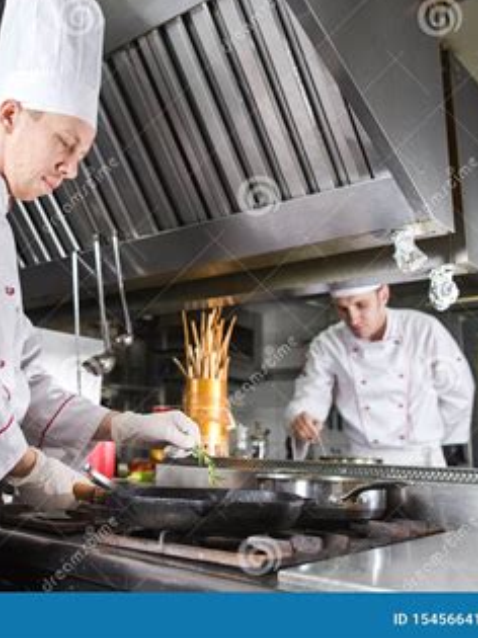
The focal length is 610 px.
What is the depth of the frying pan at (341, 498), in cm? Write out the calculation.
Endpoints: (258, 486), (407, 496)
True size ≈ 23.4 cm
Apparent size = √((407 - 258)² + (496 - 486)²) = 149 px
Depth = focal length × true size / apparent size = 610 × 23.4 / 149 = 95.8 cm
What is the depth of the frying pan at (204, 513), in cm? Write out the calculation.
Endpoints: (107, 507), (301, 515)
True size ≈ 24.9 cm
Apparent size = √((301 - 107)² + (515 - 507)²) = 194 px
Depth = focal length × true size / apparent size = 610 × 24.9 / 194 = 78.3 cm
